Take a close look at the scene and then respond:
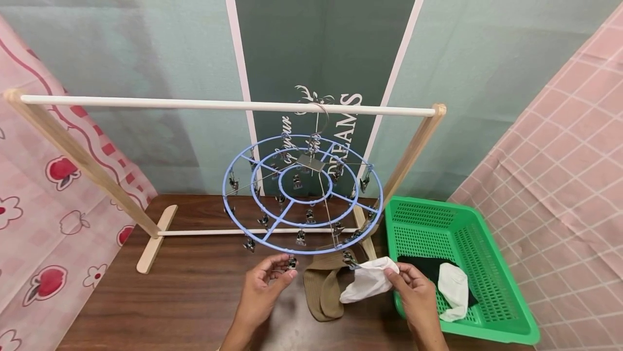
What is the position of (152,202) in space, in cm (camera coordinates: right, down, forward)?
(-49.5, 9.5, 71.8)

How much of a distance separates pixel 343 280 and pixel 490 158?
0.55m

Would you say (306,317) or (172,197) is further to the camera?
(172,197)

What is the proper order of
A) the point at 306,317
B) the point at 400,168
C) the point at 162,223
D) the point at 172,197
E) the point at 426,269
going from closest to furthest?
1. the point at 400,168
2. the point at 306,317
3. the point at 426,269
4. the point at 162,223
5. the point at 172,197

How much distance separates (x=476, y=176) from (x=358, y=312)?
546 mm

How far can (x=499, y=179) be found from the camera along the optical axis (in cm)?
60.3

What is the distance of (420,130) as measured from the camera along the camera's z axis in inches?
14.76

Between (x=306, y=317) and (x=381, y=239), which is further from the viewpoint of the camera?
(x=381, y=239)

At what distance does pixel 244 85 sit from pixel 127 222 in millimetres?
544

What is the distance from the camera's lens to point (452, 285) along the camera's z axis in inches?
21.60

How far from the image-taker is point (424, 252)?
0.63m

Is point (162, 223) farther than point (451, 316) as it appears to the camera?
Yes

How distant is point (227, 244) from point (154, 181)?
1.076 ft

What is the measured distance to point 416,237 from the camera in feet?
2.15

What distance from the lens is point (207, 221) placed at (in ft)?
2.19

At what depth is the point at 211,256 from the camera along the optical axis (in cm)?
60.1

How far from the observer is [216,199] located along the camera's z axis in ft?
2.43

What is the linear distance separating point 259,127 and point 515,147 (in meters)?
0.88

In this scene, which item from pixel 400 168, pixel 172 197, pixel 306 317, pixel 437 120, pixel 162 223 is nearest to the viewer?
pixel 437 120

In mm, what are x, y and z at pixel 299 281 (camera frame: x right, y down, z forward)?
(-18, 294, 564)

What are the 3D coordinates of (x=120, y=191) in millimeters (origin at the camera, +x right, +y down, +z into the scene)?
(-407, 37, 491)

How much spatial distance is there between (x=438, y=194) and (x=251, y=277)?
2.262ft

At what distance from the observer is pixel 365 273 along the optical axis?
1.402 feet
